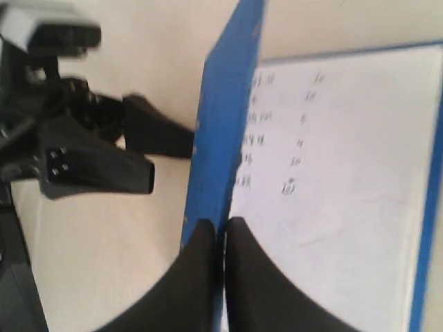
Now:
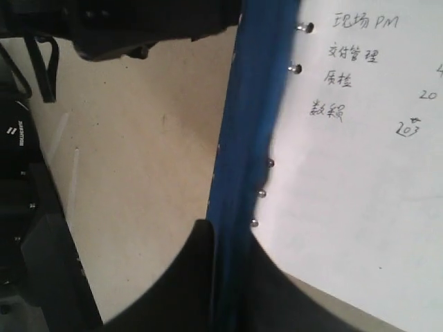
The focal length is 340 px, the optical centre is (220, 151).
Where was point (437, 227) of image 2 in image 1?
[301, 267]
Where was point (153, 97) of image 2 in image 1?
hidden
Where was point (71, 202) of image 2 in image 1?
[36, 252]
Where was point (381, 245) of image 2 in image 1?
hidden
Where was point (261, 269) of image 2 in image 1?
on the gripper
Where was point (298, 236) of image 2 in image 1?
hidden
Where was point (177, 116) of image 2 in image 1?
hidden
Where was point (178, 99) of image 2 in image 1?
hidden
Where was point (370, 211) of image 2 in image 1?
hidden
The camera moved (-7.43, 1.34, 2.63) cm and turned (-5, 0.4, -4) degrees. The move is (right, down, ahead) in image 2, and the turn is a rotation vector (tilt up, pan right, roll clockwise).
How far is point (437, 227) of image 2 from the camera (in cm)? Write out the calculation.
Match in image 1: (301, 267)
Lens distortion: small
With the camera's turn undone = (301, 267) rotated by (5, -0.4, 4) degrees = (289, 240)
Disparity in x = 289 - 437 = -148 px
Pixels from centre = 289 - 220 = 69 px
Depth = (focal length * move right - pixels from centre * move ahead) / disparity = (340 * (-7.43) - 69 * 2.63) / (-148) = (-2526.2 - 181.47) / (-148) = -2707.67 / (-148) = 18.3 cm
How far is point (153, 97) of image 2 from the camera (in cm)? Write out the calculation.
Match in image 1: hidden, so can't triangulate
Estimated depth: about 39.3 cm
